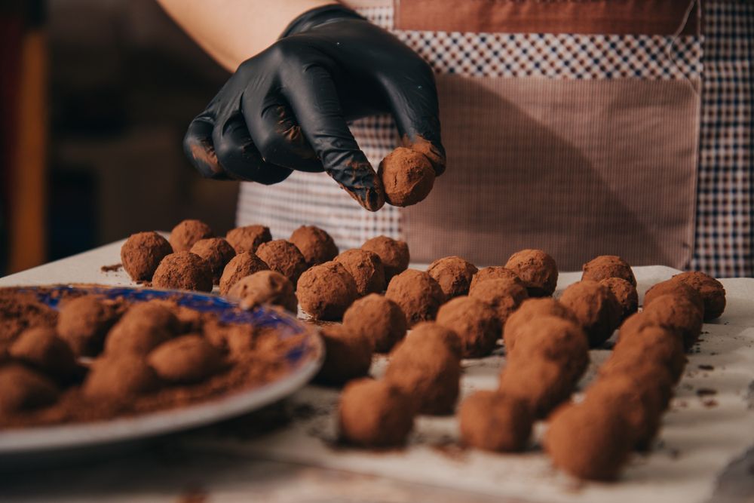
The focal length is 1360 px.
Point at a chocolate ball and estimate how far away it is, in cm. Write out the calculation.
Pixel: (426, 374)
Edge pixels: (399, 343), (454, 407)
Size in pixels = sqrt((454 - 399)^2 + (407 - 343)^2) = 84 px
Physical size ≈ 3.0 cm
Depth = focal length * physical size / size in pixels = 1360 * 3.0 / 84 = 48.6 cm
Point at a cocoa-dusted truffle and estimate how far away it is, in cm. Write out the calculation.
Pixel: (588, 442)
Edge pixels: (547, 430), (629, 453)
Size in pixels = sqrt((629 - 547)^2 + (453 - 430)^2) = 85 px
Physical size ≈ 2.7 cm
Depth = focal length * physical size / size in pixels = 1360 * 2.7 / 85 = 43.2 cm
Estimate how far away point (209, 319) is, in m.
0.531
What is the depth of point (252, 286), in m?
0.551
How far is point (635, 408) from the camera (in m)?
0.452
